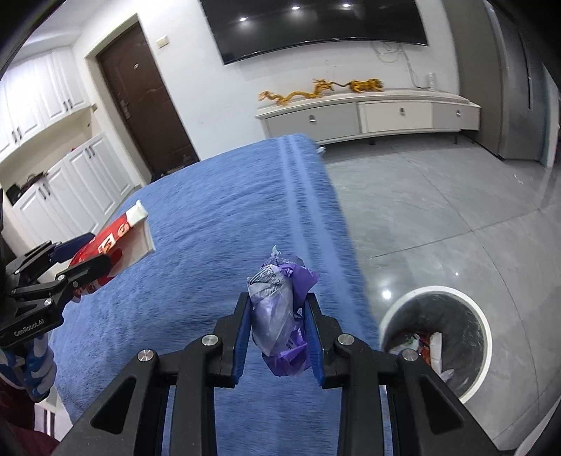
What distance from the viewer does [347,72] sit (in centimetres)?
111.0

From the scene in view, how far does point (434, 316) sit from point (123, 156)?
2.808m

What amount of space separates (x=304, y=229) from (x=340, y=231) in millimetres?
41

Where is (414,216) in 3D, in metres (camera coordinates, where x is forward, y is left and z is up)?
(0.810, -0.605, 0.121)

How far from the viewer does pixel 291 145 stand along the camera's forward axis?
42.8 centimetres

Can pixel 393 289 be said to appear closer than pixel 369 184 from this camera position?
Yes

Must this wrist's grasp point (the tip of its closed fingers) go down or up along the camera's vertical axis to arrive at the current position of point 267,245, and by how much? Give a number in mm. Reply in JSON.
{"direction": "up", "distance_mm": 35}

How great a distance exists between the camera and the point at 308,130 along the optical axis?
1.201 meters

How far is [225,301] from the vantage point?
203mm

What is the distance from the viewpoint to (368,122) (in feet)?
3.763

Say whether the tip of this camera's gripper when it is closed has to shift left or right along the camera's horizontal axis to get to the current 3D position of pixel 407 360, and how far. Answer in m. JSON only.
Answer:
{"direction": "right", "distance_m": 0.047}

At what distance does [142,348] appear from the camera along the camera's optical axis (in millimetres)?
184

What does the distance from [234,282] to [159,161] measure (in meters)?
2.584

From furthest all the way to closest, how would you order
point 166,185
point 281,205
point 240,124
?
point 240,124 → point 166,185 → point 281,205

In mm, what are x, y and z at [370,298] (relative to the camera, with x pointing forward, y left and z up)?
(635, -301, -175)

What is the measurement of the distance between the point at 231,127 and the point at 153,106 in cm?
116.9

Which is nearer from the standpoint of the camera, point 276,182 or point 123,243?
point 123,243

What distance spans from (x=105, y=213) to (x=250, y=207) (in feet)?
7.144

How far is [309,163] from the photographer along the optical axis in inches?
13.60

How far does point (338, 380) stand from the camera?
6.3 centimetres

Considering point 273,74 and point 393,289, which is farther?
point 273,74

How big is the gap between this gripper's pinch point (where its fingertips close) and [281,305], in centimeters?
2.5

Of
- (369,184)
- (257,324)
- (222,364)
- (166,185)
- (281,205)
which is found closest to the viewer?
(222,364)

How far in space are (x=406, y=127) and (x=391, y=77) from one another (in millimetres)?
451

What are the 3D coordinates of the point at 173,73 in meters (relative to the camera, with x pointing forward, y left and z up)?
(1.068, 0.758, 1.246)

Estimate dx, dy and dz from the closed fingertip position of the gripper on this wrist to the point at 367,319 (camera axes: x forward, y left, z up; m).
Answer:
(0.025, -0.071, -0.024)

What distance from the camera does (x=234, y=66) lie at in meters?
1.086
